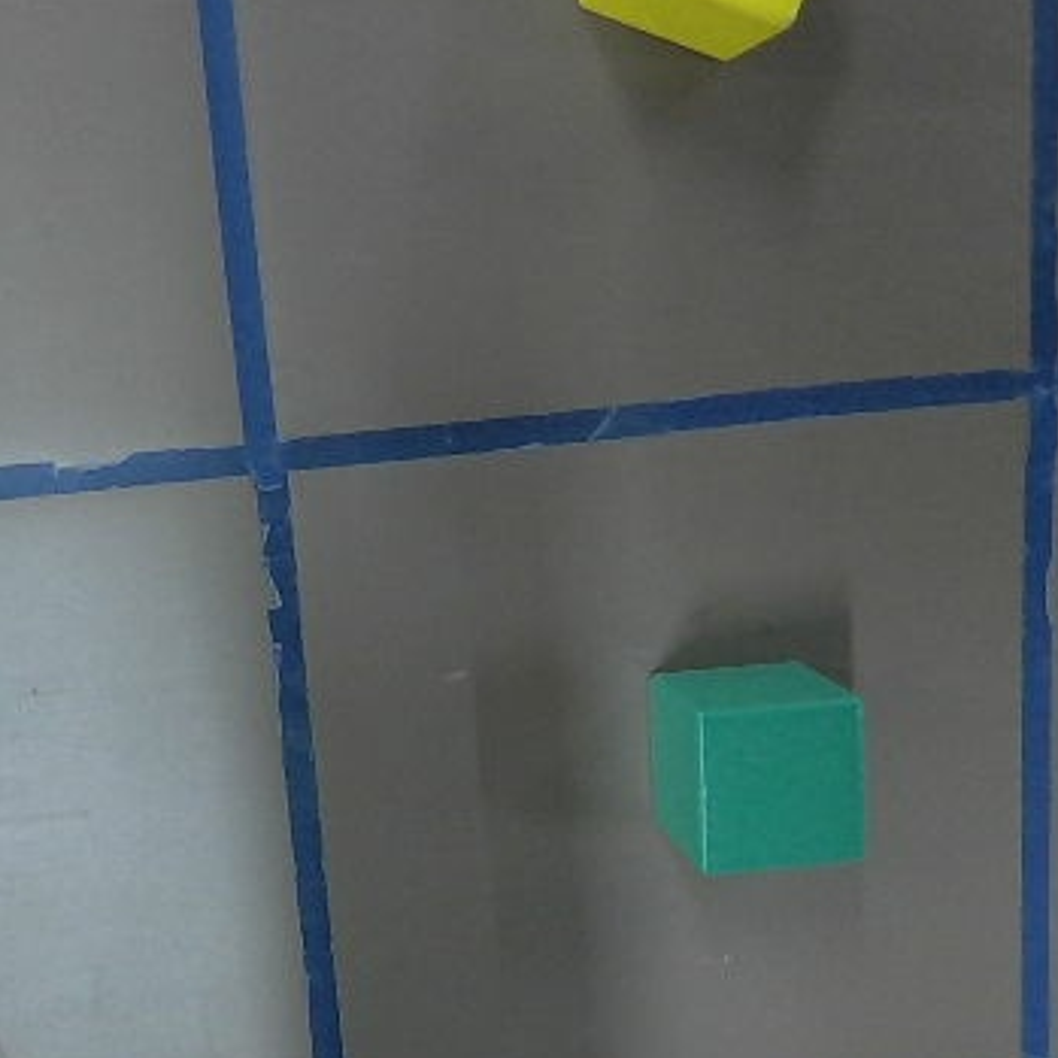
### Planning a pinch grasp: is the green block narrower than the 1.4 inches finger gap? (Y/N)
N

### Camera distance of the green block? In inches, please. Round it.
The camera sees the green block at a depth of 16 inches.

